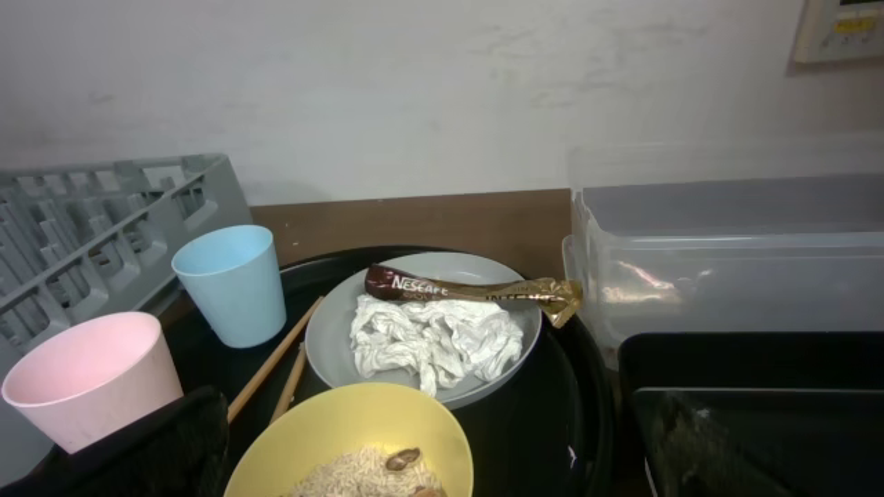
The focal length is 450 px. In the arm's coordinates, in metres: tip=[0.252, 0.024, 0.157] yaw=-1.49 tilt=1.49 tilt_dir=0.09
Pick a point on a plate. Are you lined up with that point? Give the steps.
Plate: at (462, 268)
Spot straight below the gripper: below the image
Error right in the image ≈ 0.006 m
Error up in the image ≈ 0.296 m
Image right, in the arm's axes = (cos(yaw), sin(yaw)) = (cos(-1.49), sin(-1.49)) = (0.081, -0.997)
Image up, in the arm's axes = (-sin(yaw), cos(yaw)) = (0.997, 0.081)
Move = error right × image right + error up × image up = 0.006 × (0.081, -0.997) + 0.296 × (0.997, 0.081) = (0.296, 0.018) m
Goal = tip + move = (0.252, 0.024) + (0.296, 0.018) = (0.548, 0.042) m
Length of the move = √(0.296² + 0.018²) = 0.297 m
Lined up (within 0.02 m)? 0.297 ≥ 0.02, so no
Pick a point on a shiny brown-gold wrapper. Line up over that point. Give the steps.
Shiny brown-gold wrapper: at (391, 285)
Spot straight below the gripper: below the image
Error right in the image ≈ -0.052 m
Error up in the image ≈ 0.241 m
Image right, in the arm's axes = (cos(yaw), sin(yaw)) = (cos(-1.49), sin(-1.49)) = (0.081, -0.997)
Image up, in the arm's axes = (-sin(yaw), cos(yaw)) = (0.997, 0.081)
Move = error right × image right + error up × image up = -0.052 × (0.081, -0.997) + 0.241 × (0.997, 0.081) = (0.236, 0.071) m
Goal = tip + move = (0.252, 0.024) + (0.236, 0.071) = (0.488, 0.095) m
Length of the move = √(0.236² + 0.071²) = 0.246 m
Lined up before the move (within 0.02 m)? 0.246 ≥ 0.02, so no
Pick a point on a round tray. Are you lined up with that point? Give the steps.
Round tray: at (539, 427)
Spot straight below the gripper: below the image
Error right in the image ≈ 0.047 m
Error up in the image ≈ 0.125 m
Image right, in the arm's axes = (cos(yaw), sin(yaw)) = (cos(-1.49), sin(-1.49)) = (0.081, -0.997)
Image up, in the arm's axes = (-sin(yaw), cos(yaw)) = (0.997, 0.081)
Move = error right × image right + error up × image up = 0.047 × (0.081, -0.997) + 0.125 × (0.997, 0.081) = (0.128, -0.037) m
Goal = tip + move = (0.252, 0.024) + (0.128, -0.037) = (0.380, -0.013) m
Length of the move = √(0.128² + (-0.037)²) = 0.133 m
Lined up (within 0.02 m)? 0.133 ≥ 0.02, so no
